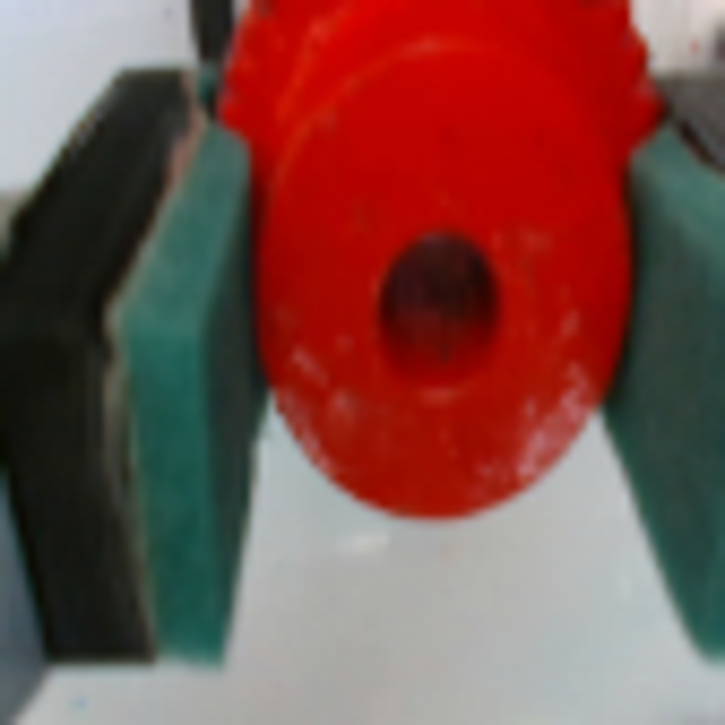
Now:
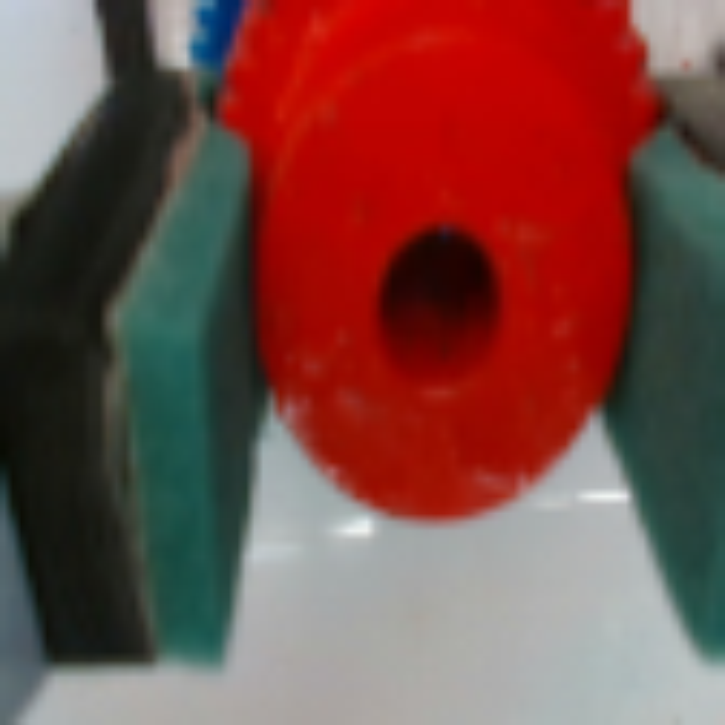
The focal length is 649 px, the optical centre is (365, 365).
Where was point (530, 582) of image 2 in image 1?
[552, 599]
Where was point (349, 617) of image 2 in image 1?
[372, 634]
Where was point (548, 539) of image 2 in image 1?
[570, 556]
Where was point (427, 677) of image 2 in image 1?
[448, 692]
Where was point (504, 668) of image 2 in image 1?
[524, 683]
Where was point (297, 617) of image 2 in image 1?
[320, 635]
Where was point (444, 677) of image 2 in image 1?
[465, 692]
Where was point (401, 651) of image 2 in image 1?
[423, 667]
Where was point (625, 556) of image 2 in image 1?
[645, 572]
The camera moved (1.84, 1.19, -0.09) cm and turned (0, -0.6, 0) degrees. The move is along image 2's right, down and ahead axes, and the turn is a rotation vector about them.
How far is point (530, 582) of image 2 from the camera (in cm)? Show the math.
In image 1: (552, 599)
Lens distortion: too large to triangulate
Estimated depth ≈ 37.0 cm
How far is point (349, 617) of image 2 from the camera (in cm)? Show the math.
In image 1: (372, 634)
Lens distortion: too large to triangulate
Estimated depth ≈ 38.2 cm
